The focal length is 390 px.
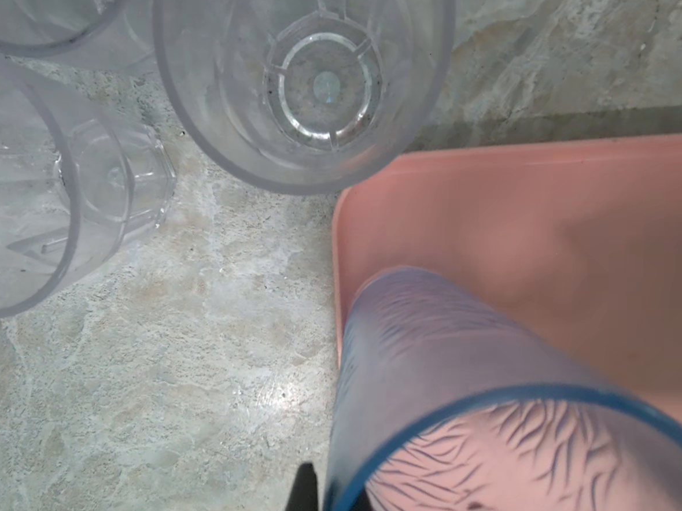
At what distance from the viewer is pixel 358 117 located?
0.192 metres

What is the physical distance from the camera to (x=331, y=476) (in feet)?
0.269

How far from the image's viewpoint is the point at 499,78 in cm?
18.9

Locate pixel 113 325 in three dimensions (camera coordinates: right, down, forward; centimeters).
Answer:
(-13.6, 3.9, 22.6)

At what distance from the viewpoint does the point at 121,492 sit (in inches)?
9.86

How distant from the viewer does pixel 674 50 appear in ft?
0.602

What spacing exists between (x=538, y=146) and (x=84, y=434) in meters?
0.306

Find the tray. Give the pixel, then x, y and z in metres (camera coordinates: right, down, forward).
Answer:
(677, 233), at (0.164, -0.010, 0.199)

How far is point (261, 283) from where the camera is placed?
0.216 meters

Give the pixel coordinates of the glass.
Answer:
[526, 444]

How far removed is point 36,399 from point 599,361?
33.5 cm

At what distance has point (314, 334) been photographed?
221mm

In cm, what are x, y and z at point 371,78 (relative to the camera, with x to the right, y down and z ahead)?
(1.4, -8.0, 19.0)

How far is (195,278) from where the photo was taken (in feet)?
0.712

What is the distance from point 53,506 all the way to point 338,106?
1.007 ft

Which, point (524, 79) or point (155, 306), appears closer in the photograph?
point (524, 79)

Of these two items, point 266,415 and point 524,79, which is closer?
point 524,79

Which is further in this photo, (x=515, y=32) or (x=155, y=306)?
(x=155, y=306)

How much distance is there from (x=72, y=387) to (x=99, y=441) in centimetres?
3.8
